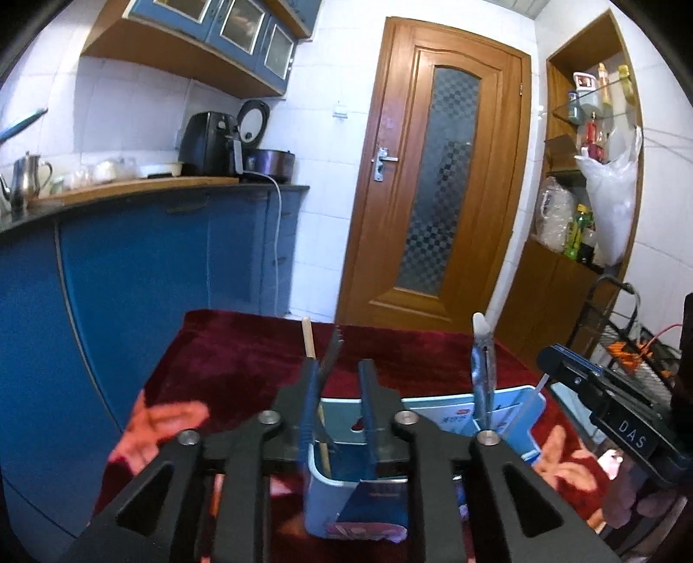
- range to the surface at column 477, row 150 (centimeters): 109.1
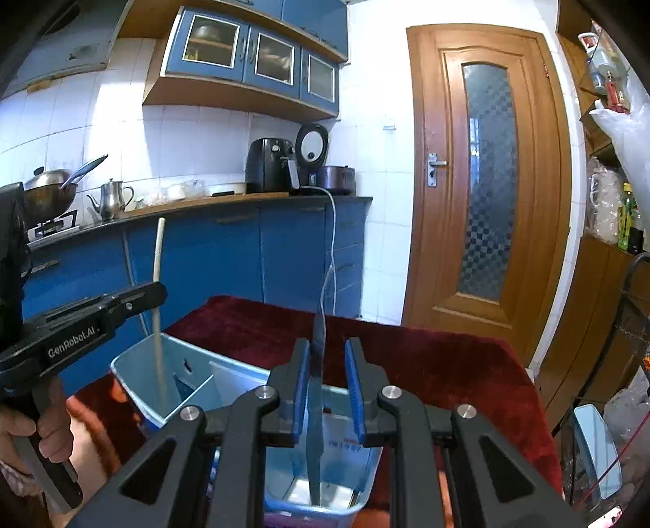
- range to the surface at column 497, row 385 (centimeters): 24.3
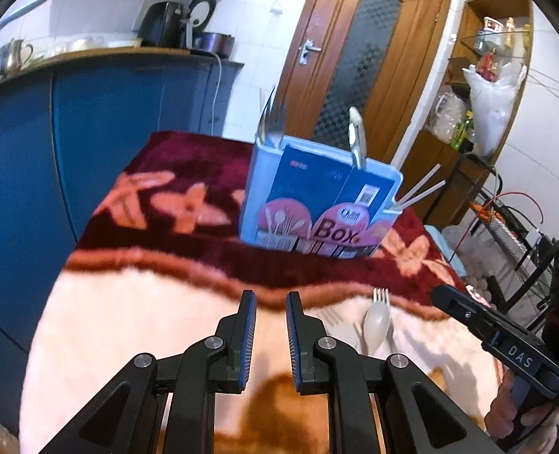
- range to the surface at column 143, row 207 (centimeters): 25.9
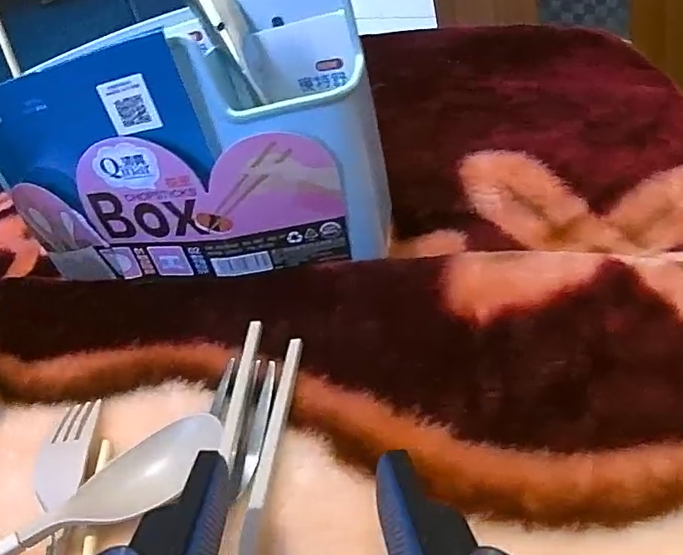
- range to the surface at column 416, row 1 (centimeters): 134.2
